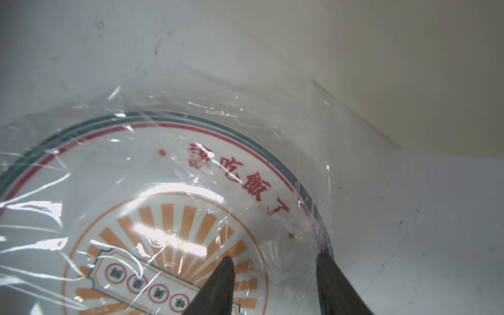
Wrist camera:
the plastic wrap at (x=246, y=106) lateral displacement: left 0.006m
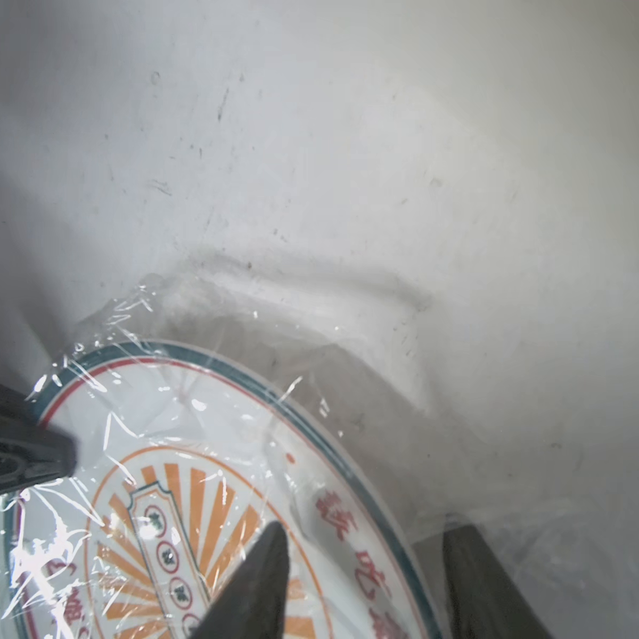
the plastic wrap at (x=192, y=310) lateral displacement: left 0.046m
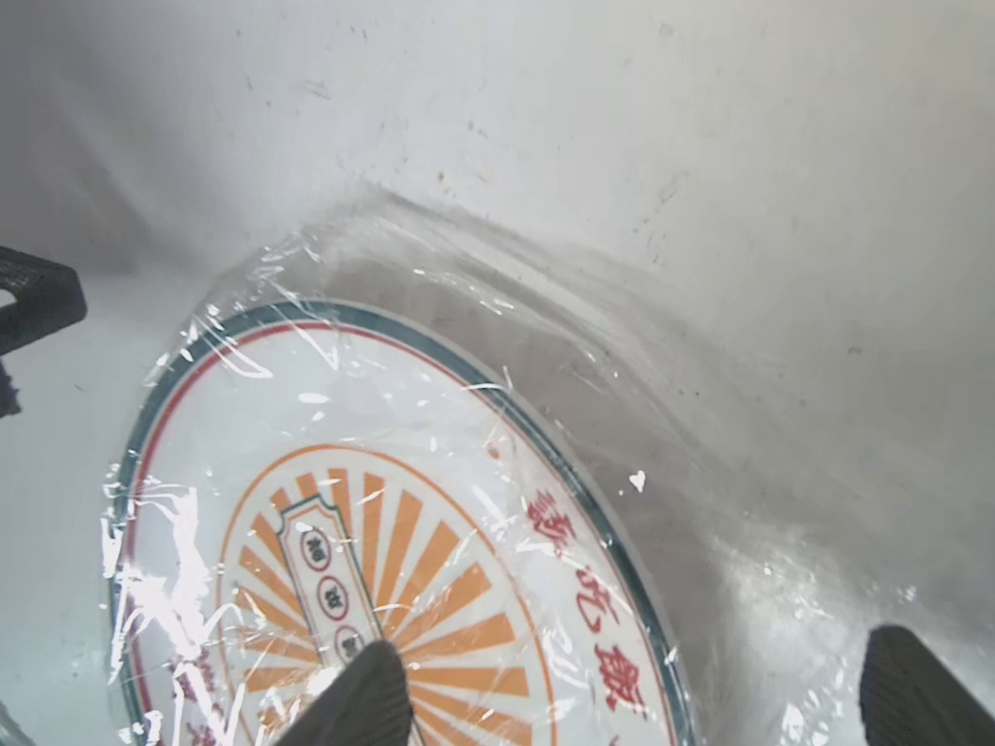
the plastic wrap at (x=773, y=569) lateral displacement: right 0.041m
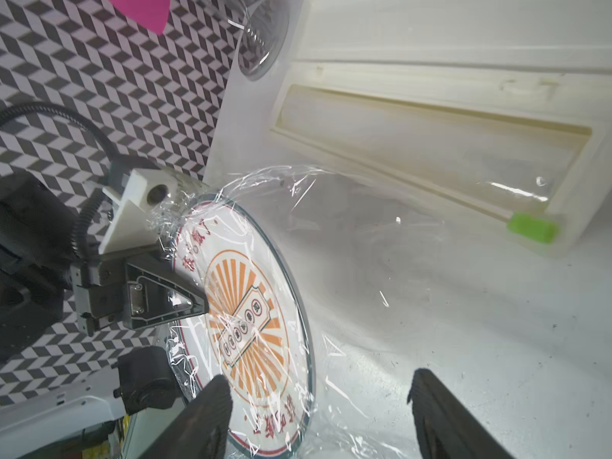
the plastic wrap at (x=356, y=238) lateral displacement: right 0.077m
